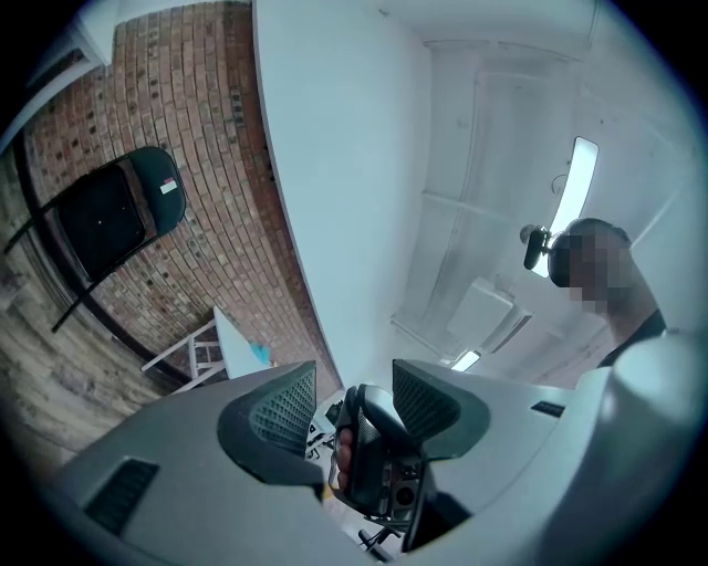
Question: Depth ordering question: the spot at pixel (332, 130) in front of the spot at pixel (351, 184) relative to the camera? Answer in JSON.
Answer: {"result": true}

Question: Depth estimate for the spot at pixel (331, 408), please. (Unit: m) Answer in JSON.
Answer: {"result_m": 2.747}

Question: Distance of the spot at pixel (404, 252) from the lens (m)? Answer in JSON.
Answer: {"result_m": 2.115}

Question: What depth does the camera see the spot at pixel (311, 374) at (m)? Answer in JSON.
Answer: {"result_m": 0.100}

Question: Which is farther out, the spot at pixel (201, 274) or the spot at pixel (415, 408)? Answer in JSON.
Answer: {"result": "spot at pixel (201, 274)"}

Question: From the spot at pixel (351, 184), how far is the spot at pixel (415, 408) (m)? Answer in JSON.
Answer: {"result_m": 1.248}

